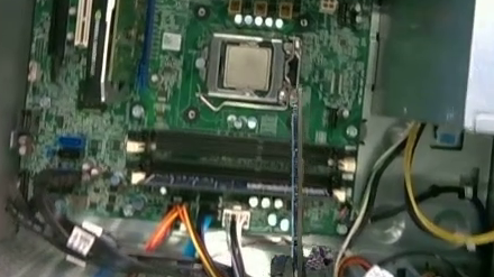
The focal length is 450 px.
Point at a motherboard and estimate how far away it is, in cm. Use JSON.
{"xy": [185, 14], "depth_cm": 32.4}
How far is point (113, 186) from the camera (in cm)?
32.1
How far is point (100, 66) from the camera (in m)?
0.251
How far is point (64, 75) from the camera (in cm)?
31.9
